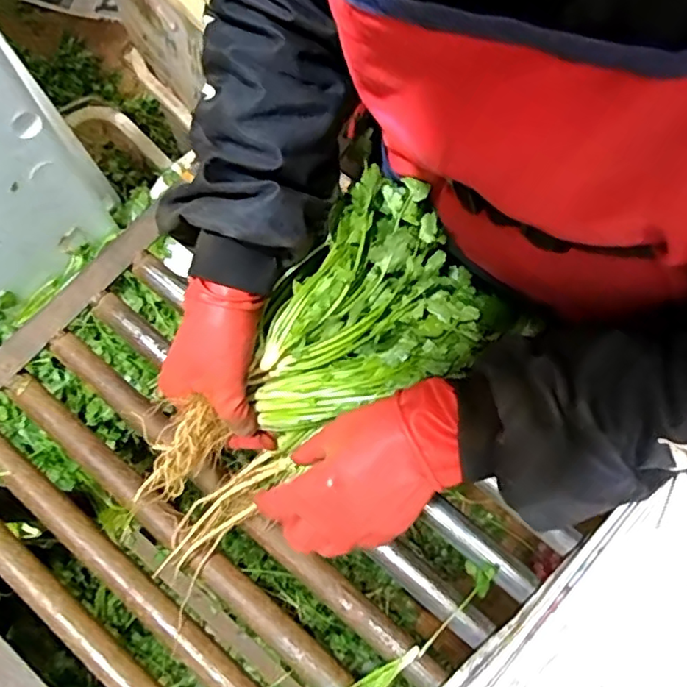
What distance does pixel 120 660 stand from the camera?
424 millimetres

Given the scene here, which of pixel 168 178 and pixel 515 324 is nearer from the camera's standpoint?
pixel 515 324

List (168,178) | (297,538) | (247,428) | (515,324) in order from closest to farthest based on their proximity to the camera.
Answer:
(297,538) → (247,428) → (515,324) → (168,178)

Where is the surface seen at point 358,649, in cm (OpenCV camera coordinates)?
(2.8, 56.1, 108.2)

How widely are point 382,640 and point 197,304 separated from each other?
273mm

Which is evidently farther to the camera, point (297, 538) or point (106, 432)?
point (106, 432)

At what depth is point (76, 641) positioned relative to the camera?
421 mm

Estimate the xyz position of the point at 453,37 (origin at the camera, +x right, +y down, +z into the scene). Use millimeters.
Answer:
(33, -92, 178)

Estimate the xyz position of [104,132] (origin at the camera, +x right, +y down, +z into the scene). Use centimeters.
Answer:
(-41.2, -36.4, 101.8)

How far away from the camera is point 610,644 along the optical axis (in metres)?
0.368

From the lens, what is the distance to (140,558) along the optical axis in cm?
91.2

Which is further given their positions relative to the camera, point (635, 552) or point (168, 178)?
point (168, 178)

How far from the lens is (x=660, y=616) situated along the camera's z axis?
37.0 cm

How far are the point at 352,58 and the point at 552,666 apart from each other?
360 millimetres

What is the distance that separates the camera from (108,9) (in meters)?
1.542

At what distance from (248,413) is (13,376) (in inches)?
8.51

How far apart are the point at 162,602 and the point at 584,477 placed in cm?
31.0

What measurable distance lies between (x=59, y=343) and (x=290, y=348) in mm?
213

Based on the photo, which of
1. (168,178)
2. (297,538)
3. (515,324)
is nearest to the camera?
(297,538)

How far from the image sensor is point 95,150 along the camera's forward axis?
1019 millimetres

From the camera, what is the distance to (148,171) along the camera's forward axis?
1.017 m

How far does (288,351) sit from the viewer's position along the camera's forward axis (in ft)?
1.348

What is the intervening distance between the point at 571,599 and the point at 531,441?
14.8 cm
